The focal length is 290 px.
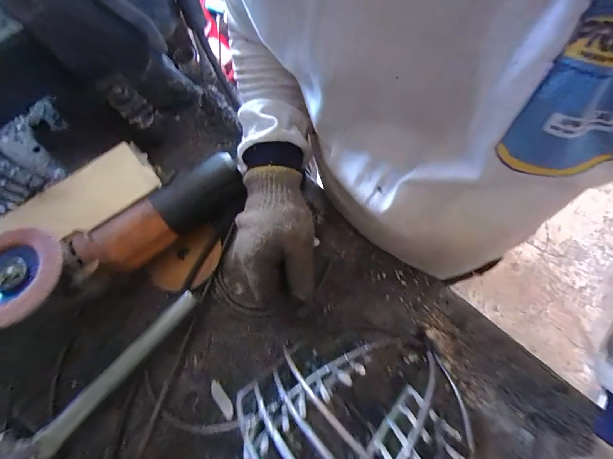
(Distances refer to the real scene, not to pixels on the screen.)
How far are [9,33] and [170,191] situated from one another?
8.57 inches

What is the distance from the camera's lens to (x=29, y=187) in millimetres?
411

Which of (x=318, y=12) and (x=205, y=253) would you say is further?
(x=205, y=253)

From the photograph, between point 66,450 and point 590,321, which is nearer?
point 66,450

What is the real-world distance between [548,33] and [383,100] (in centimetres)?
9.8

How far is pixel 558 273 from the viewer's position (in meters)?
1.25

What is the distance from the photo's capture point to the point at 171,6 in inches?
15.61

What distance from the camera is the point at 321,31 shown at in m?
0.19

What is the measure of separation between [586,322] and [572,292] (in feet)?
0.41

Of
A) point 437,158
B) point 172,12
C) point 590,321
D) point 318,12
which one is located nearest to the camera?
point 318,12

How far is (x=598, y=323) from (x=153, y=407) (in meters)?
1.61

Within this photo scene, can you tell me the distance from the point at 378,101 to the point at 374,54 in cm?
3.4

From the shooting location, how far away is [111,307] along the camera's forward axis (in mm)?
330

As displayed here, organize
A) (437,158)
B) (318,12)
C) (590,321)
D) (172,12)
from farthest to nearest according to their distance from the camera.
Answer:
1. (590,321)
2. (172,12)
3. (437,158)
4. (318,12)

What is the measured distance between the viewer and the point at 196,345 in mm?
337

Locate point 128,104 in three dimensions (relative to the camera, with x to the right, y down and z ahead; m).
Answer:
(-0.219, -0.153, 0.352)

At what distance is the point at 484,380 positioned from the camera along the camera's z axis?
1.041 ft

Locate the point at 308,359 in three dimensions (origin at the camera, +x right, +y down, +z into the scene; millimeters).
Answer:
(2, 151, 332)

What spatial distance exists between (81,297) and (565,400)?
0.53m

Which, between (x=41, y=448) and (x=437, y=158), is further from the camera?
(x=41, y=448)

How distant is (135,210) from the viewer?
32.2cm

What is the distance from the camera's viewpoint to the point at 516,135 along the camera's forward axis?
161 mm

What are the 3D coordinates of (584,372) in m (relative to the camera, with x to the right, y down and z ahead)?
(1.091, 0.562, 1.124)
